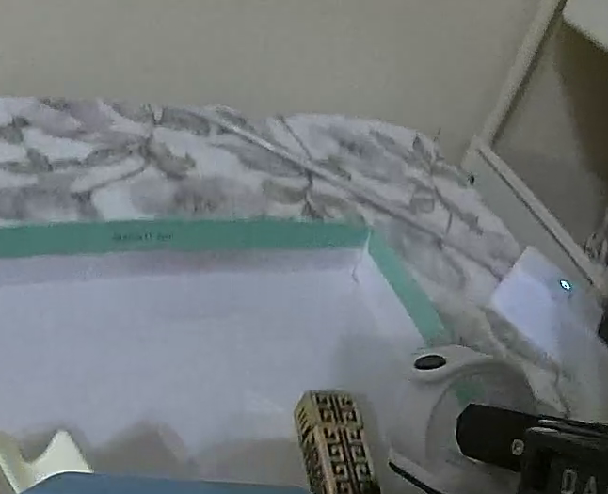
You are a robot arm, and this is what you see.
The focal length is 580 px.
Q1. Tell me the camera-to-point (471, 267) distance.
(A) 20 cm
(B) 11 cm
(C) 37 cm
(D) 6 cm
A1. C

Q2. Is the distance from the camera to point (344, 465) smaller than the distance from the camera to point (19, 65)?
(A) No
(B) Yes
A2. B

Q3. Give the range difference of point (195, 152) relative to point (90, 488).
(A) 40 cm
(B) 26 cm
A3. B

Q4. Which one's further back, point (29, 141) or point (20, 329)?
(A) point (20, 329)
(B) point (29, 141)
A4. B

